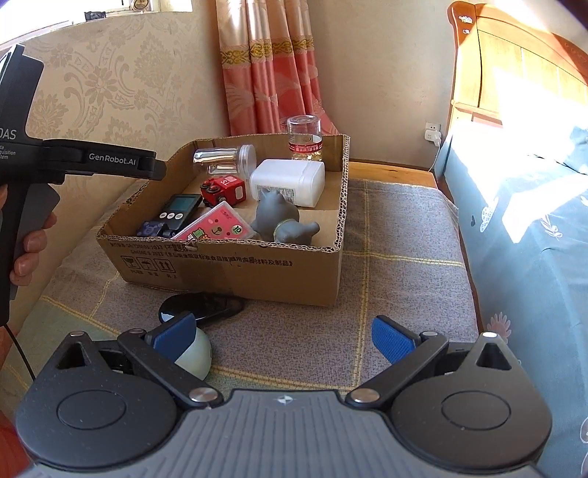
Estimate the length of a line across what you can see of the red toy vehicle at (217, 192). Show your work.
Physical size ~ 6.0 cm
Endpoints: (201, 194), (245, 189)
Size in pixels = sqrt((245 - 201)**2 + (194 - 189)**2) = 44 px
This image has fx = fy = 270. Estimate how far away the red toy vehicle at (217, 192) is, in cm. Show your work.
Depth = focal length * physical size / size in pixels = 270 * 6.0 / 44 = 36.8 cm
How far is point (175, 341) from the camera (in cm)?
10.5
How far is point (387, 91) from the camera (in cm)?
111.9
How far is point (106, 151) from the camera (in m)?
0.138
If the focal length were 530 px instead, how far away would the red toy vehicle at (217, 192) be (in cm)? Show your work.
Depth = focal length * physical size / size in pixels = 530 * 6.0 / 44 = 72.3 cm
